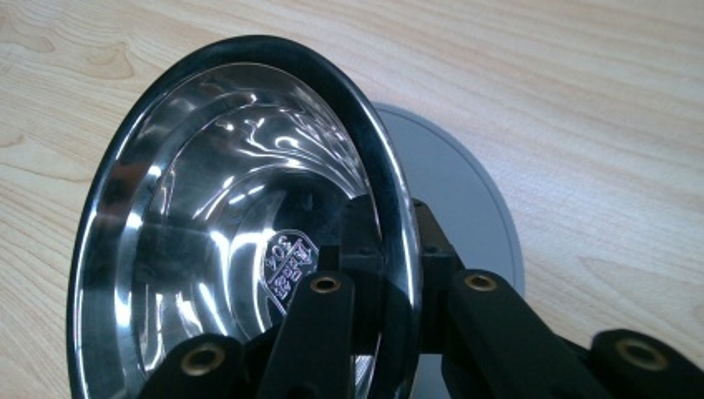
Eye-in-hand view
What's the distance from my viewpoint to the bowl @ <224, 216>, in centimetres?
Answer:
Depth: 13.9 cm.
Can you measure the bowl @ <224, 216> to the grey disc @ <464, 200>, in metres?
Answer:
Roughly 0.097 m.
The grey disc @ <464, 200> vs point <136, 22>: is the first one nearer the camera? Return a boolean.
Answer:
True
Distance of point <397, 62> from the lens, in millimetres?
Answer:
About 178 mm.
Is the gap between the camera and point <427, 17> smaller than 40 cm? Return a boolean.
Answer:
True
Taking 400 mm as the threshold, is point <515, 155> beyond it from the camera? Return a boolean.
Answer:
False
